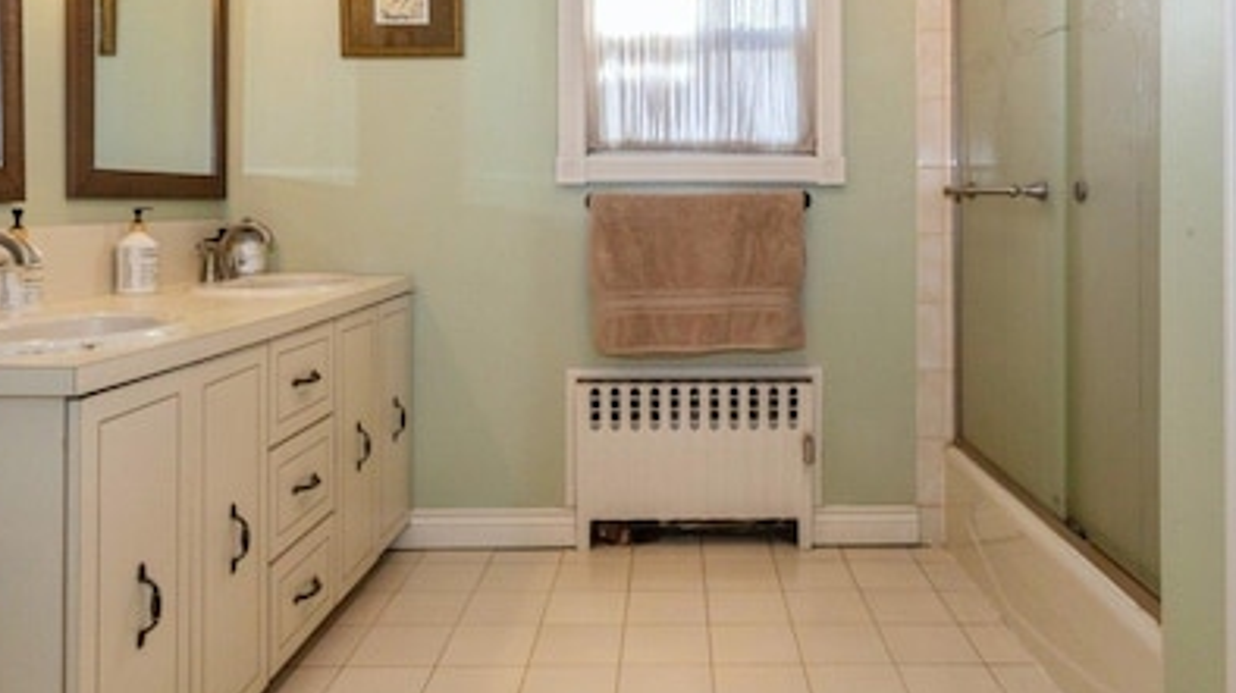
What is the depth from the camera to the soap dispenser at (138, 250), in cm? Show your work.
Edges: (137, 206), (137, 295)
Actual size across the view ≈ 20.0 cm
Apparent size = 295 - 206 = 89 px
Focal length ≈ 930 px
Depth = focal length * actual size / apparent size = 930 * 20.0 / 89 = 209.0 cm
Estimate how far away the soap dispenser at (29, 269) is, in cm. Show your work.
Edges: (17, 204), (34, 305)
Actual size across the view ≈ 19.0 cm
Apparent size = sqrt((34 - 17)^2 + (305 - 204)^2) = 102 px
Depth = focal length * actual size / apparent size = 930 * 19.0 / 102 = 173.2 cm
